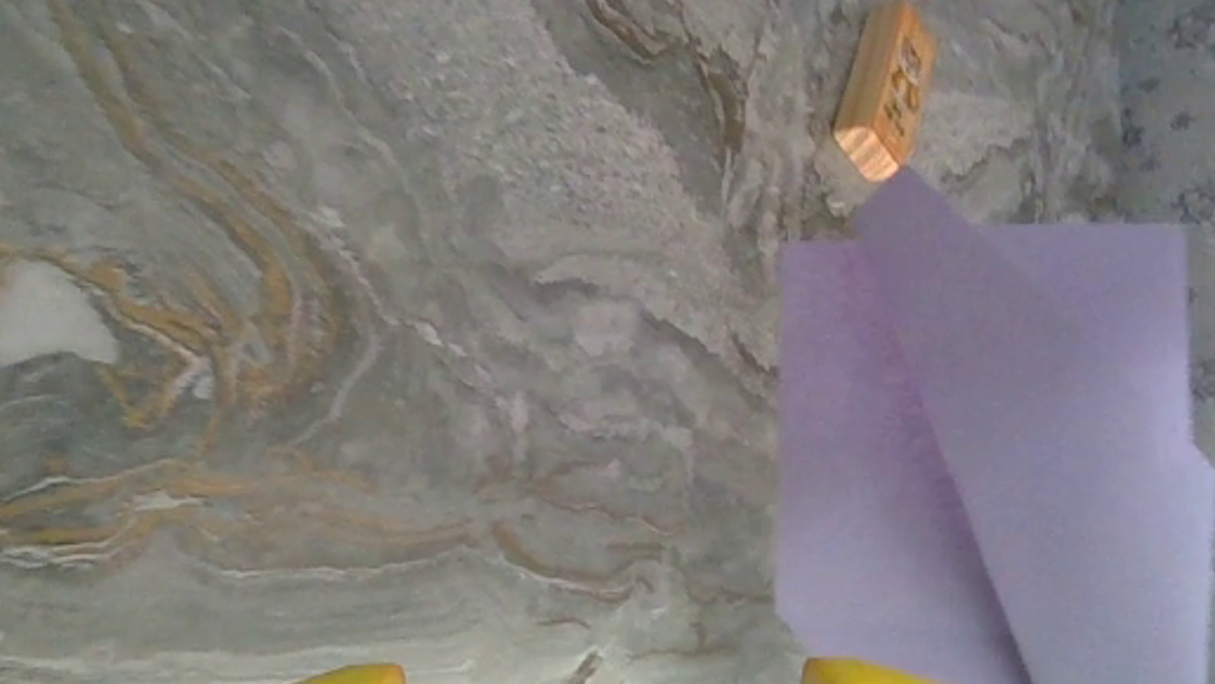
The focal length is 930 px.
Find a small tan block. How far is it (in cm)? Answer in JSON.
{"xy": [885, 90], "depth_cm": 32.3}
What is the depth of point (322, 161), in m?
0.189
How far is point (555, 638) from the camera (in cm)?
23.2
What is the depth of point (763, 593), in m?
0.294
